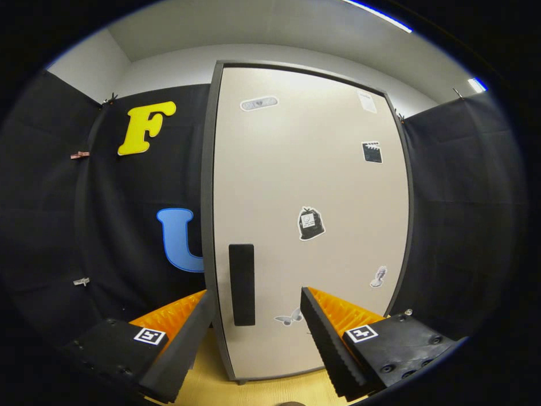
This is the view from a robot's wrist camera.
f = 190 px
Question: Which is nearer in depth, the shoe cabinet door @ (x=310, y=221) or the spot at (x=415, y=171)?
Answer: the shoe cabinet door @ (x=310, y=221)

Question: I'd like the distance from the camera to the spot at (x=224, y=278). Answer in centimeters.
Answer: about 22.7 centimeters

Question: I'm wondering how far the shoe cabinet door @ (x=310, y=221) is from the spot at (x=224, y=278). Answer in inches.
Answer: about 5.8 inches

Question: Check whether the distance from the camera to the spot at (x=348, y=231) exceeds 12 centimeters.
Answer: yes

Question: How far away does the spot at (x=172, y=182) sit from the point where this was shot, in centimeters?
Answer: about 70.7 centimeters

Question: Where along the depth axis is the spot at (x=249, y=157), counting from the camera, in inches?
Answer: about 9.5 inches

